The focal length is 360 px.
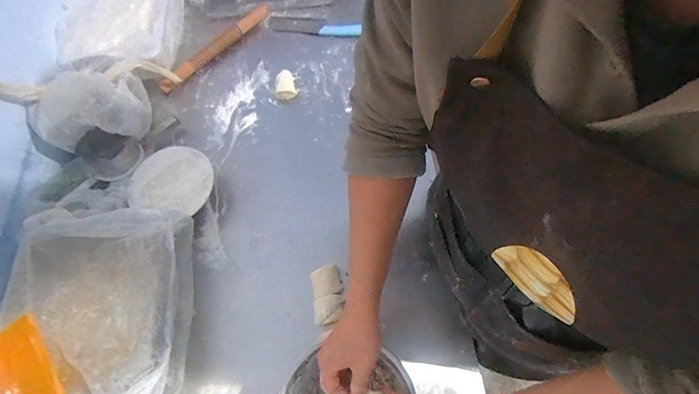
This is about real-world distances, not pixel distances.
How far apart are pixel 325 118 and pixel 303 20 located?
13.20 inches

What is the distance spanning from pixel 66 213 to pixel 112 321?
229 mm

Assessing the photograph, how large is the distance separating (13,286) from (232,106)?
53.7 cm

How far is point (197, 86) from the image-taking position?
2.940ft

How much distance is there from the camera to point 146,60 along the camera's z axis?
821 mm

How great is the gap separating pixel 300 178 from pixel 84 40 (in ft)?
2.08

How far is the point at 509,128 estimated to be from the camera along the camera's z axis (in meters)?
0.26

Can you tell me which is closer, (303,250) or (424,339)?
(424,339)

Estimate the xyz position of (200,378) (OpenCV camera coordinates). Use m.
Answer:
(-0.262, 0.320, 0.636)

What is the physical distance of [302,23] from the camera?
0.98 m

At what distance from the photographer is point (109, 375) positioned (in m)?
0.53

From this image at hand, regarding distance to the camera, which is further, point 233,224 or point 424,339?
point 233,224

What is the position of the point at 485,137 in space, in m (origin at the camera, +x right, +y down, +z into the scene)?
(0.105, -0.046, 0.279)

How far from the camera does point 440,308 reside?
2.173ft

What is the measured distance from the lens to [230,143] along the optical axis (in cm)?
82.7

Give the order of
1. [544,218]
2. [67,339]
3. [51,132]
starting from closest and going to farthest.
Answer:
[544,218], [67,339], [51,132]

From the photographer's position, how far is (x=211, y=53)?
915 mm

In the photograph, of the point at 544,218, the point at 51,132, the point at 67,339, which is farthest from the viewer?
the point at 51,132

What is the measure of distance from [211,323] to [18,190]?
18.13 inches

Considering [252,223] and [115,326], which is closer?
[115,326]

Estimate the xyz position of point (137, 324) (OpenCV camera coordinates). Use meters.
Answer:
(-0.344, 0.207, 0.583)

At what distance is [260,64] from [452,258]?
0.71 m

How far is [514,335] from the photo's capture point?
0.44 m
